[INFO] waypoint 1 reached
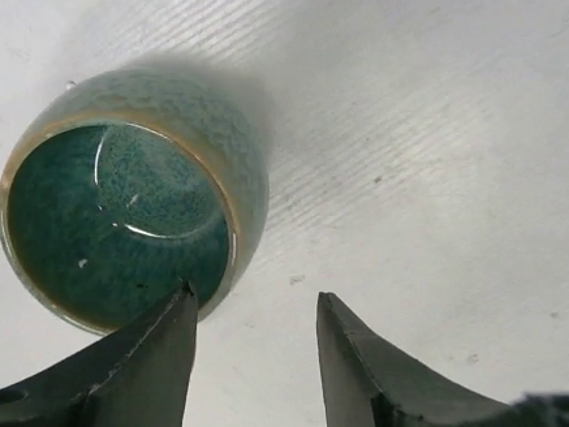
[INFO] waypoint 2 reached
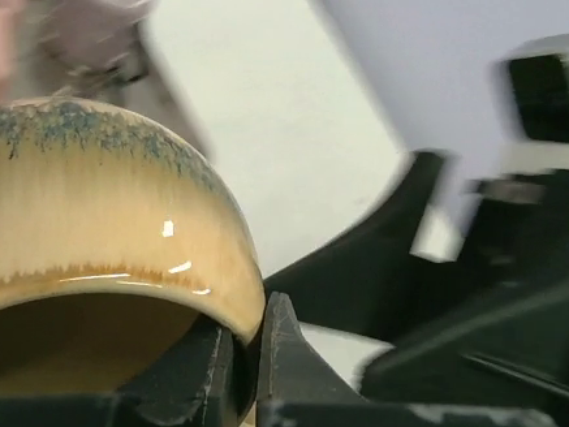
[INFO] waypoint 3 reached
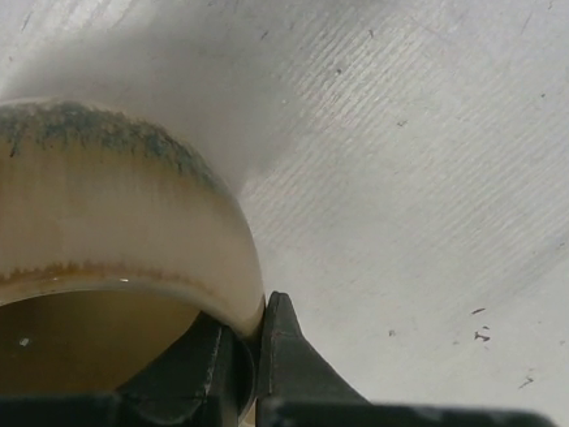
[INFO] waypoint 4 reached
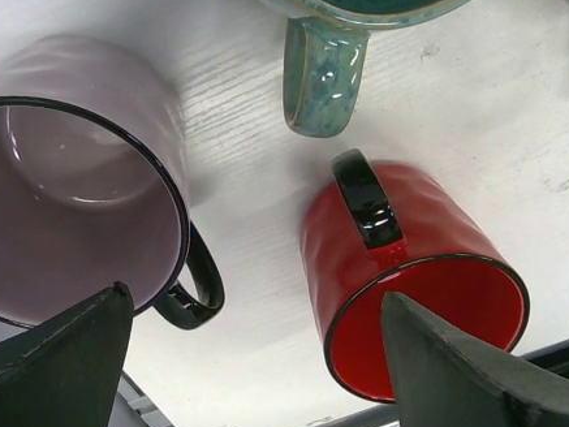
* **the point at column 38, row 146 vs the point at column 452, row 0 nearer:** point at column 452, row 0
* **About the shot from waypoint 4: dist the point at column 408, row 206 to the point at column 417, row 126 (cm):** 6
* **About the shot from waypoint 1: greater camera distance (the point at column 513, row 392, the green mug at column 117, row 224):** point at column 513, row 392
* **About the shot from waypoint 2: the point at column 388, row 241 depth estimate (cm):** 25
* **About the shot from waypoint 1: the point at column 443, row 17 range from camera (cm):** 24
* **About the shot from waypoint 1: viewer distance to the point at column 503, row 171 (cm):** 26
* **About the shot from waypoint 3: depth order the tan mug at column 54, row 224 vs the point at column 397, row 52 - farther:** point at column 397, row 52
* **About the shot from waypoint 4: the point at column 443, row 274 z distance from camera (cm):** 28
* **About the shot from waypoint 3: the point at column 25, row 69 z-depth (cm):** 16
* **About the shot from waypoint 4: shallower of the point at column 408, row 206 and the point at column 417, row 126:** point at column 408, row 206
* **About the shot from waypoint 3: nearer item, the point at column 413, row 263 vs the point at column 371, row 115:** point at column 371, row 115
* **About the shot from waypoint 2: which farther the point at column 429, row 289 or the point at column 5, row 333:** point at column 429, row 289
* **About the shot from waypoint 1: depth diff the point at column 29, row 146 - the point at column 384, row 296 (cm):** -11
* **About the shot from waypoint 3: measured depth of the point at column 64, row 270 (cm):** 9
